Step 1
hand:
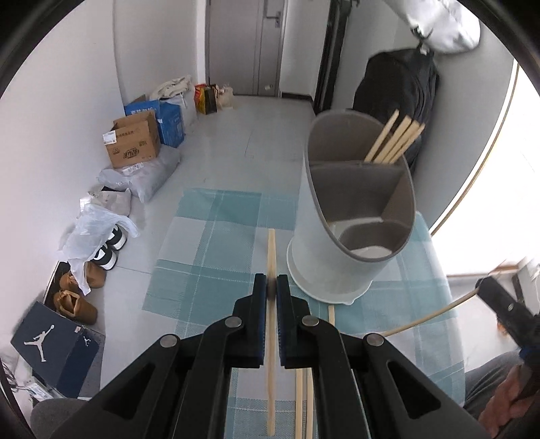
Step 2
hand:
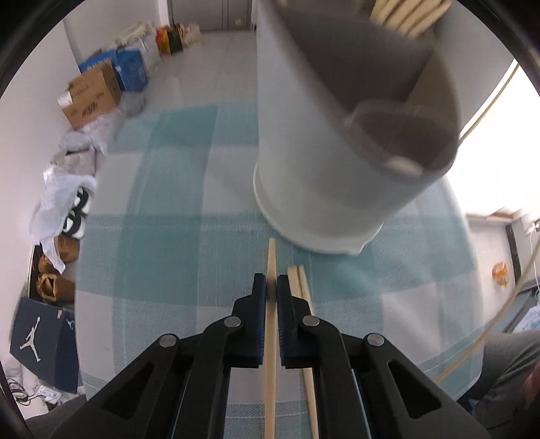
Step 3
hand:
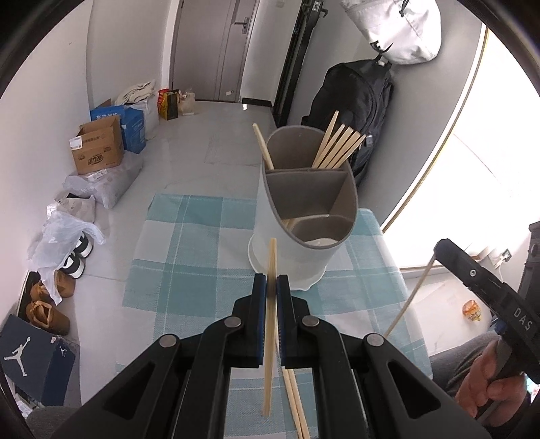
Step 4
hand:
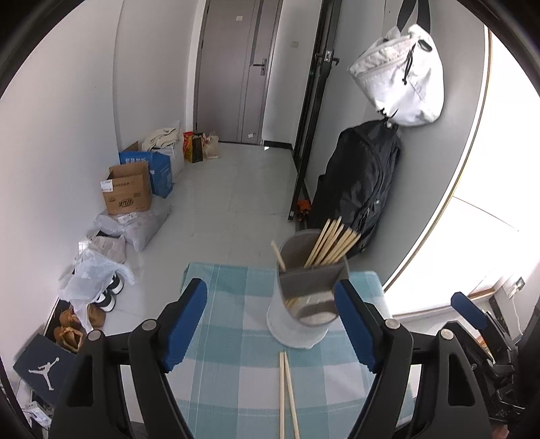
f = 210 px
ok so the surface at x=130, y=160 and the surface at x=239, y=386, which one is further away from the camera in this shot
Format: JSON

{"result": "surface at x=130, y=160"}

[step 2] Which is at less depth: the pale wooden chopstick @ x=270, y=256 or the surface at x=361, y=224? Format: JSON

{"result": "surface at x=361, y=224"}

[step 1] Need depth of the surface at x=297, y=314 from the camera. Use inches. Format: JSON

{"result_in": 3.3}

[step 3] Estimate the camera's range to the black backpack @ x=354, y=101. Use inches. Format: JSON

{"result_in": 14.9}

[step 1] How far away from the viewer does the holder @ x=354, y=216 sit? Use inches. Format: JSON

{"result_in": 8.1}

